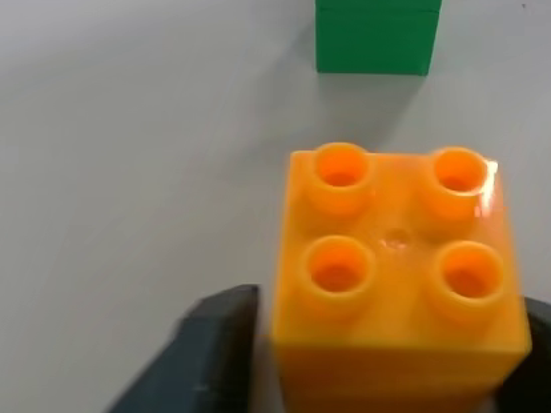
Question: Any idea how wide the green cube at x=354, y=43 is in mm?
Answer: Best guess: 17 mm.

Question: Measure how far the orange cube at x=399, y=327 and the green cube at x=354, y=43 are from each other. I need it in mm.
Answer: Roughly 97 mm.

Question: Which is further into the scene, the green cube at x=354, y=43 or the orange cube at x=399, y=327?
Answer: That would be the green cube.

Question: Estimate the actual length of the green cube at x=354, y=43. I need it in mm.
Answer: I'd say 31 mm.

